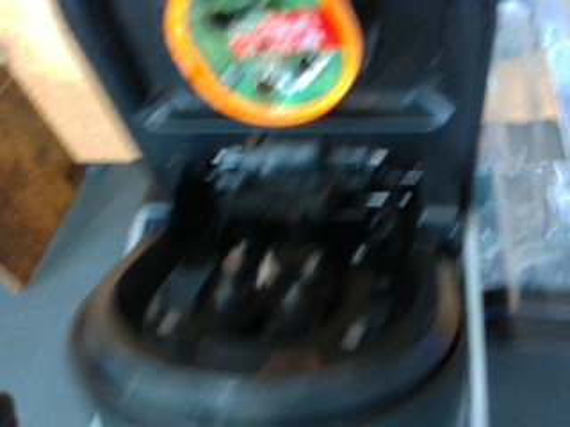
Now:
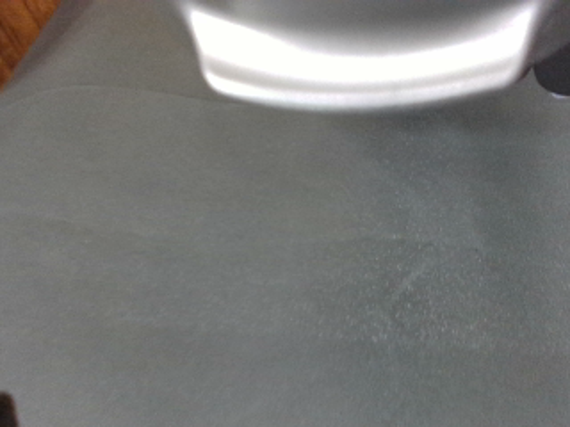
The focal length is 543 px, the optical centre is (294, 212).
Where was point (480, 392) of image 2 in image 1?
out of view
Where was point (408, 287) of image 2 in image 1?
out of view
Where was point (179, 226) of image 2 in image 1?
out of view
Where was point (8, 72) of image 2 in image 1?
[33, 270]
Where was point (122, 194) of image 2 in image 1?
out of view
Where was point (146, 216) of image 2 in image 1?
out of view
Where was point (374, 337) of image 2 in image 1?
out of view
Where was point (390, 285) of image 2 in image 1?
out of view
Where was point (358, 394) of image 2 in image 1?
out of view
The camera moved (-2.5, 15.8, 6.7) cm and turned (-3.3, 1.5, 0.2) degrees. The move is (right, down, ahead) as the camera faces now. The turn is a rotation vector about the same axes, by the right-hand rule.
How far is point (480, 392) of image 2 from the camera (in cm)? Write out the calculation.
In image 1: out of view, so can't triangulate
Depth ≈ 25.7 cm
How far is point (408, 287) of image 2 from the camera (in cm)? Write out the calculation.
In image 1: out of view, so can't triangulate
Depth ≈ 29.2 cm
